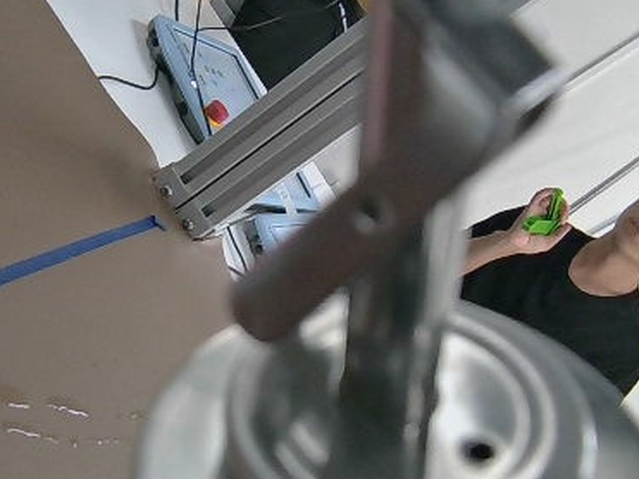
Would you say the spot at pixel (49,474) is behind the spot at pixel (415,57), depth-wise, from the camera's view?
Yes
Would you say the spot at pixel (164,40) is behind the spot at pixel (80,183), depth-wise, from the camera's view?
Yes
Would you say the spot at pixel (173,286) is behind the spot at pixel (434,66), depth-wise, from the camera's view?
Yes
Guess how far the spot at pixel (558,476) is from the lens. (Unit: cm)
12.0 cm
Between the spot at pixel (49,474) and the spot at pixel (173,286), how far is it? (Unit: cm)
21.8 cm
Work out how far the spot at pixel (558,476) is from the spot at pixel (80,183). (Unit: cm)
51.2 cm
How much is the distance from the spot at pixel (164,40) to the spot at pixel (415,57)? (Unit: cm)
100.4 cm
